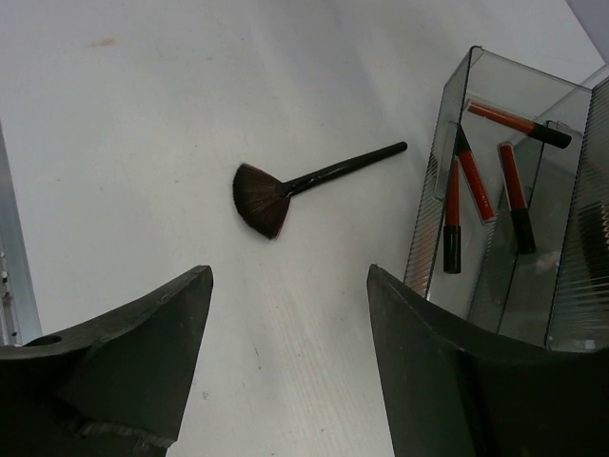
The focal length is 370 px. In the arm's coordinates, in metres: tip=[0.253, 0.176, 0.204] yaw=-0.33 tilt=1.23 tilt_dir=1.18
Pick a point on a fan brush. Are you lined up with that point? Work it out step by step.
Fan brush: pixel (261, 195)
Where the gripper would land if lowered straight down: (258, 322)
Offset right in the picture ≈ -0.004 m
Offset up in the picture ≈ 0.114 m
Picture right, in the arm's axes = (cos(yaw), sin(yaw)) = (cos(-0.33), sin(-0.33)) = (0.946, -0.324)
Picture up, in the arm's axes = (-sin(yaw), cos(yaw)) = (0.324, 0.946)
Move = offset right × picture right + offset up × picture up = -0.004 × (0.946, -0.324) + 0.114 × (0.324, 0.946) = (0.033, 0.109) m
Goal = tip + move = (0.253, 0.176) + (0.033, 0.109) = (0.286, 0.285) m
Length of the move = √(0.033² + 0.109²) = 0.114 m
Lined up (within 0.02 m)? 0.114 ≥ 0.02, so no
